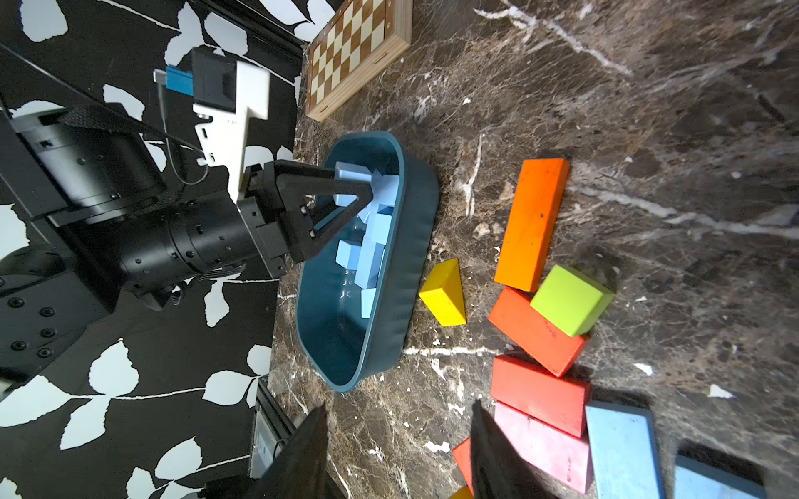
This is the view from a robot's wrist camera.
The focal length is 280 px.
Input: If objects in the photo were listed from top to bottom, which of the red block at (545, 342) or the blue block at (620, 425) would come earlier?
[A] the blue block [B] the red block
Output: B
Input: In which direction, left or right, would the cube at (572, 298) travel across the frame if it were brought toward the middle?
[A] left [B] right
Output: A
Input: With pixel rows counted downward from the top edge, which has the larger row number, the blue block at (620, 425) or the red block at (545, 342)?
[A] the red block [B] the blue block
Output: B
